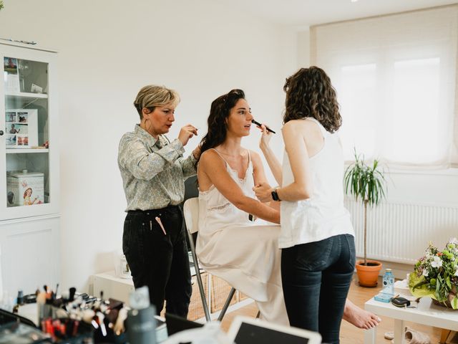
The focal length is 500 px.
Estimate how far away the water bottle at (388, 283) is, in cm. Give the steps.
Edge pixels: (389, 268), (387, 293)
Physical size ≈ 14.7 cm
Apparent size = √((389 - 387)² + (293 - 268)²) = 25 px
Depth = focal length · physical size / apparent size = 500 · 14.7 / 25 = 294.0 cm
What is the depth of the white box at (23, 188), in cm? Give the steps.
Edge pixels: (6, 188), (44, 188)
Physical size ≈ 21.5 cm
Apparent size = 44 - 6 = 38 px
Depth = focal length · physical size / apparent size = 500 · 21.5 / 38 = 282.9 cm
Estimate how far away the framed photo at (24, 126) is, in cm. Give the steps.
Edge pixels: (22, 109), (22, 147)
Physical size ≈ 21.5 cm
Apparent size = 147 - 109 = 38 px
Depth = focal length · physical size / apparent size = 500 · 21.5 / 38 = 282.9 cm
